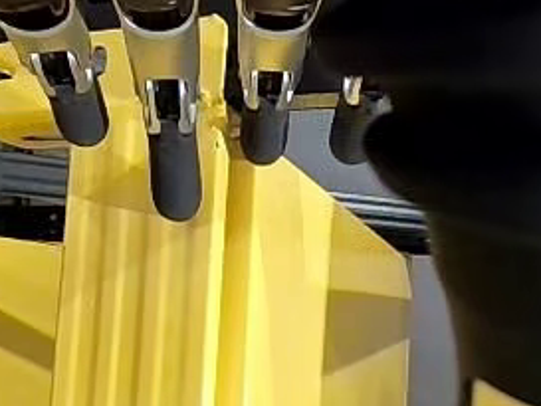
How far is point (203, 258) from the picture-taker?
153 mm

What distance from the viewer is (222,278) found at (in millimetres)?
159

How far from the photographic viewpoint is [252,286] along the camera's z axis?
0.164 meters

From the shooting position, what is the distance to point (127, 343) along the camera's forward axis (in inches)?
5.97

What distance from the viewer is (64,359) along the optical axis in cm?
15.4

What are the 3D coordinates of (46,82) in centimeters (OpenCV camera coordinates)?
(-4.6, -2.5, 12.7)

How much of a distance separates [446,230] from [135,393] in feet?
0.361

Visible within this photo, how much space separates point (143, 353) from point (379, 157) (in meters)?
0.103

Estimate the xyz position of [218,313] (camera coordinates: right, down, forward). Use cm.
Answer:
(-1.3, 2.9, 15.7)

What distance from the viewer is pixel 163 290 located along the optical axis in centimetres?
15.3

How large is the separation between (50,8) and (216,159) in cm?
6.2

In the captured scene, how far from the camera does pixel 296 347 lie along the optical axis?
0.206 meters

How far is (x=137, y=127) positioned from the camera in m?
0.163

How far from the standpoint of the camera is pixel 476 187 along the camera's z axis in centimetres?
5.6

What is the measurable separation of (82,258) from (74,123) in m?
0.037

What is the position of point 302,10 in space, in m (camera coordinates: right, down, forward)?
(0.005, -0.037, 0.128)
